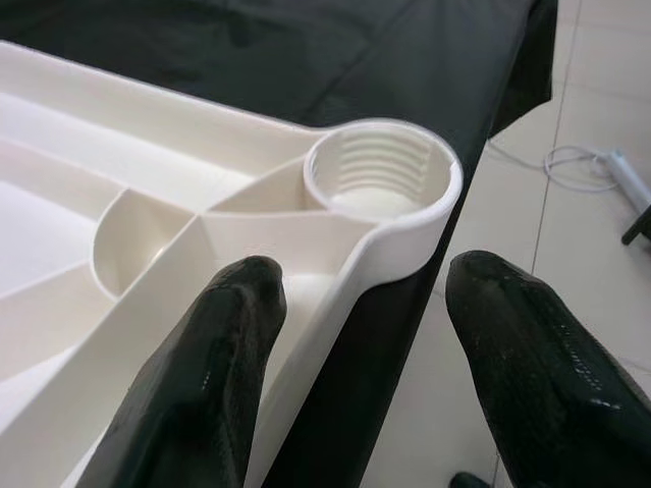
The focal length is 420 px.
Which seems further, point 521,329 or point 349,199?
point 349,199

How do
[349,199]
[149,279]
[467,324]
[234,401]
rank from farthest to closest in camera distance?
[349,199], [149,279], [467,324], [234,401]

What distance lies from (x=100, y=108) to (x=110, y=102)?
10 millimetres

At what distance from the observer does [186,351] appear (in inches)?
2.47

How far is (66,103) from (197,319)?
9.03 inches

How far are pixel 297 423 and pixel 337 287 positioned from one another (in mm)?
46

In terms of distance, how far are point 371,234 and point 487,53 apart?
234 millimetres

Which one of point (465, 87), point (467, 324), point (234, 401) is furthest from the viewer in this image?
point (465, 87)

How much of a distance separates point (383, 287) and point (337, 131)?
66mm

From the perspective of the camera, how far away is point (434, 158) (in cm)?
16.8

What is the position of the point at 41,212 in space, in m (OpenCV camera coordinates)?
(-0.133, -0.015, 0.194)

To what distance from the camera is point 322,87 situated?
10.46 inches

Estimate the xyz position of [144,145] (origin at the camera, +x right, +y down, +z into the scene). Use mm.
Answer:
(-97, -53, 223)

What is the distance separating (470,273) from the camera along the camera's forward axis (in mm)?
91

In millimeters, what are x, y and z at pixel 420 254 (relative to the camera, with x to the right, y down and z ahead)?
(36, 4, 161)

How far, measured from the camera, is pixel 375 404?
5.54 inches

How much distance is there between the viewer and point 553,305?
7.1 cm

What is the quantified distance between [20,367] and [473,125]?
0.790 feet

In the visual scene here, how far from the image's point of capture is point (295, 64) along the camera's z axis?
0.282 metres

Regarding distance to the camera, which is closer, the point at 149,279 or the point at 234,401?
the point at 234,401

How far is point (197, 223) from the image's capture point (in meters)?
0.139

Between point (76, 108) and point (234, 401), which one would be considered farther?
point (76, 108)

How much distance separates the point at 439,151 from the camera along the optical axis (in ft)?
0.543
